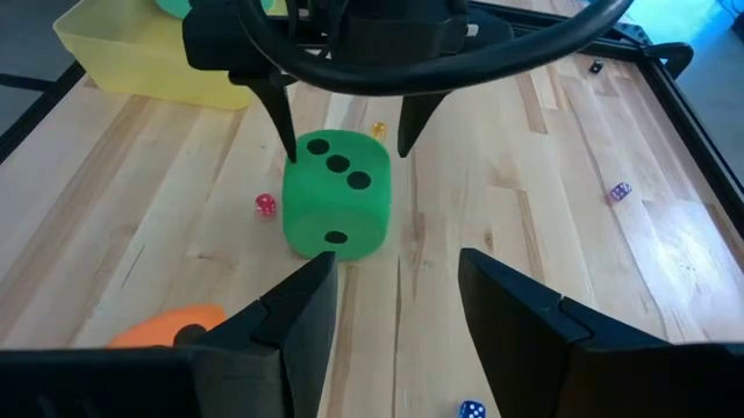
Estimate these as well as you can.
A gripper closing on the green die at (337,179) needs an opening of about three inches.
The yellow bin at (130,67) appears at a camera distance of fifteen inches.
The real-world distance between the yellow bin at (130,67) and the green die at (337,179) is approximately eleven inches.
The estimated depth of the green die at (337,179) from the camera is eleven inches.
